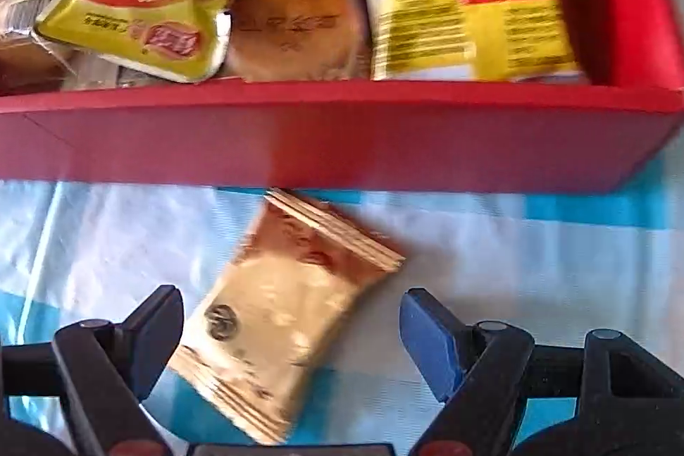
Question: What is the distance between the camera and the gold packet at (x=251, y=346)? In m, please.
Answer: approximately 0.160 m

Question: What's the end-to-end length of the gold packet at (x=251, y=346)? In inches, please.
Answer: approximately 3.0 in

